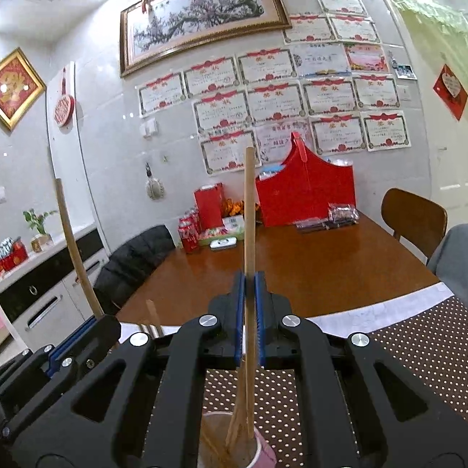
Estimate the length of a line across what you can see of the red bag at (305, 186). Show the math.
Physical size ≈ 35.2 cm
Endpoints: (296, 132), (311, 217)
Apparent size = √((311 − 296)² + (217 − 132)²) = 86 px
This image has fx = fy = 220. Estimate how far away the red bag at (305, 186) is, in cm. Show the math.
Distance from the camera = focal length × physical size / apparent size = 220 × 35.2 / 86 = 90.0 cm
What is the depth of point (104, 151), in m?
1.07
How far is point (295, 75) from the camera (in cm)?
87.6
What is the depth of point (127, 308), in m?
0.52
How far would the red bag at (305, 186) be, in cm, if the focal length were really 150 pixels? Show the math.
Distance from the camera = focal length × physical size / apparent size = 150 × 35.2 / 86 = 61.4 cm
